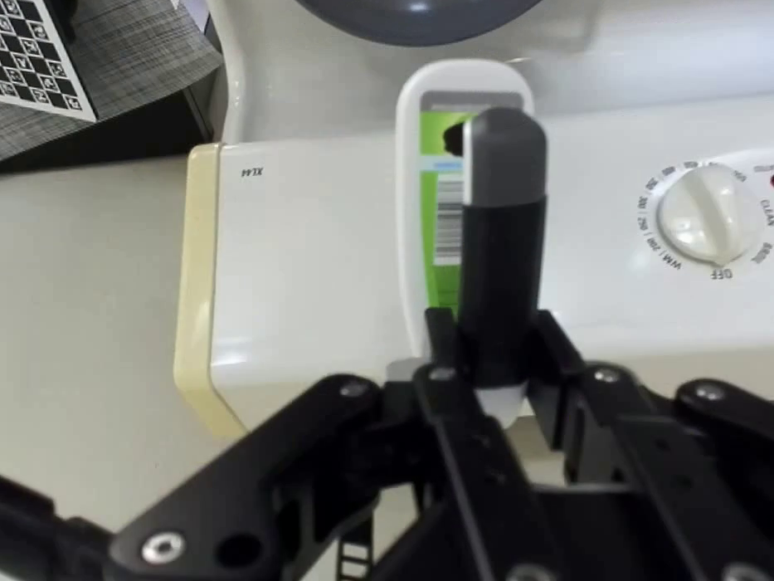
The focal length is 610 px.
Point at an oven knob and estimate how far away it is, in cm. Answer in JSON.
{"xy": [713, 218], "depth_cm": 31.0}
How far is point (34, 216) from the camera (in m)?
0.738
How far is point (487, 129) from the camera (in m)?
0.133
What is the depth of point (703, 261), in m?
0.322
